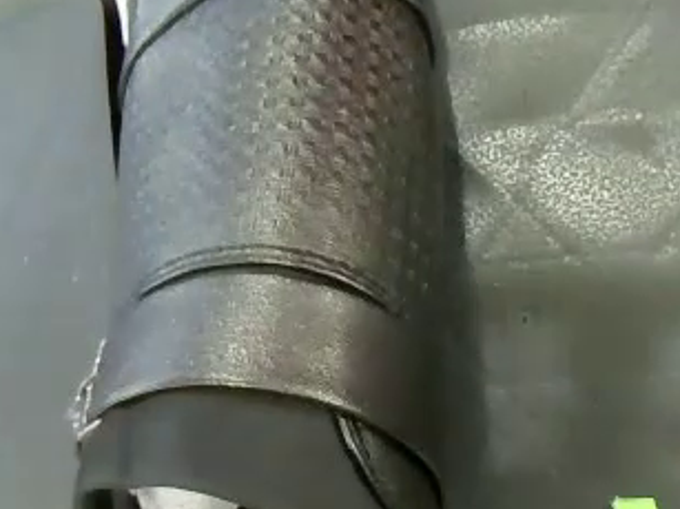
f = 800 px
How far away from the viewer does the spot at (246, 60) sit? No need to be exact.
The camera sees the spot at (246, 60) at a depth of 17 centimeters.

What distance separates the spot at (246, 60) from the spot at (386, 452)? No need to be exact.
The distance from the spot at (246, 60) to the spot at (386, 452) is 9 centimeters.

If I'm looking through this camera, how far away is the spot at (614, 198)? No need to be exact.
The spot at (614, 198) sits 19 centimeters from the camera.

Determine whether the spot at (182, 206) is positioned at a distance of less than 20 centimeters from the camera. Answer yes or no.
yes

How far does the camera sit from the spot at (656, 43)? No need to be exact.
The camera sees the spot at (656, 43) at a depth of 19 centimeters.

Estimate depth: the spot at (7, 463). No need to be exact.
The estimated depth of the spot at (7, 463) from the camera is 26 centimeters.

